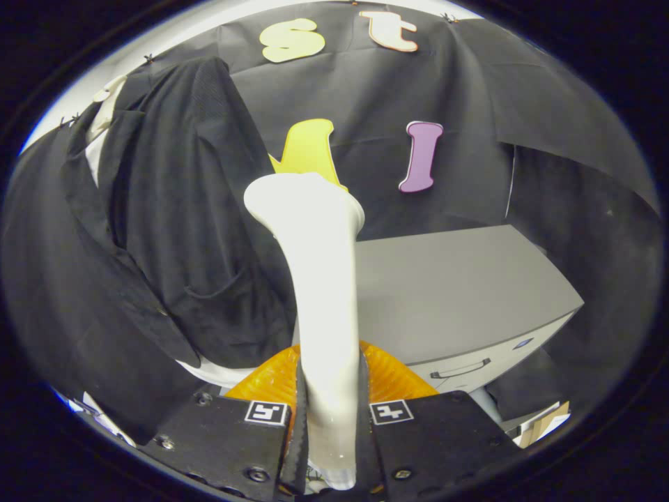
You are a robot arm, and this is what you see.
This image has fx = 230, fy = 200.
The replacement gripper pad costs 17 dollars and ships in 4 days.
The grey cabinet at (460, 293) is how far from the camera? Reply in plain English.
The grey cabinet at (460, 293) is at a depth of 31.8cm.

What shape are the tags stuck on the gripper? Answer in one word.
Square

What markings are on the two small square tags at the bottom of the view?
They have black and white blocky marker patterns.

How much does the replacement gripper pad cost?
The replacement gripper pad costs 17 dollars.

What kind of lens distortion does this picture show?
Wide-angle fisheye distortion

